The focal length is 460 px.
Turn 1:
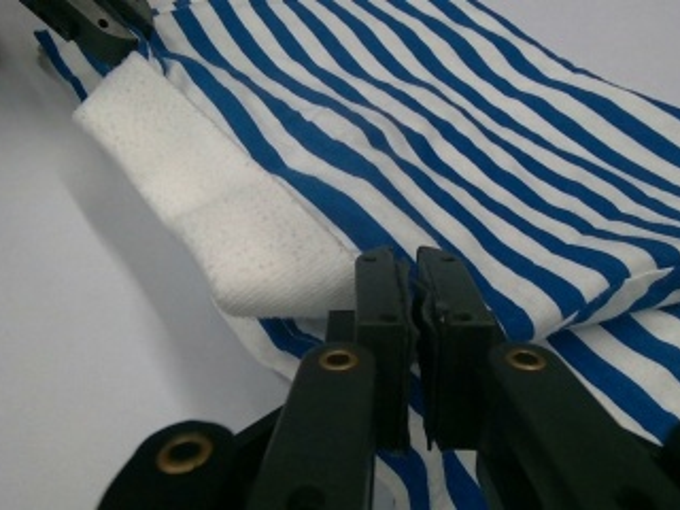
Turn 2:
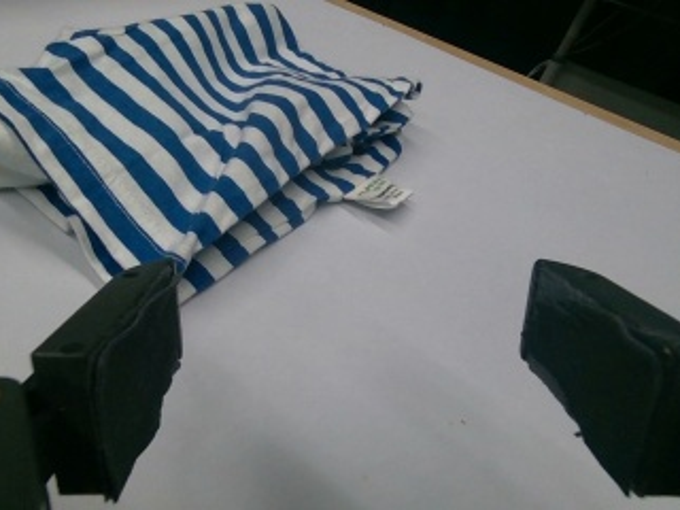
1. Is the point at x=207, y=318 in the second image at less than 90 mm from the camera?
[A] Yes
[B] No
B
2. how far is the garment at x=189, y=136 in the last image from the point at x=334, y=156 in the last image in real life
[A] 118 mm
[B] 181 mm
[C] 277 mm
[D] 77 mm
D
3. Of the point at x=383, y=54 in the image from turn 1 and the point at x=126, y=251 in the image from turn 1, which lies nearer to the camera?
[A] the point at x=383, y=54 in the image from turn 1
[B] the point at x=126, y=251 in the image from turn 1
B
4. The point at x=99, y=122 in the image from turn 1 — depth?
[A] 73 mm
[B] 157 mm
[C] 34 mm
B
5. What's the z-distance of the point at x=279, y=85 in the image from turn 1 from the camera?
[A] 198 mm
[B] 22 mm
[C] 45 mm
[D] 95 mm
A
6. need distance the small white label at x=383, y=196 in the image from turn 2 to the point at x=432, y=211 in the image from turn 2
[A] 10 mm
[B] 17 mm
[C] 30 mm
C
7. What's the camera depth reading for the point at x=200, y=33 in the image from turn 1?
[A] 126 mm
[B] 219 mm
B
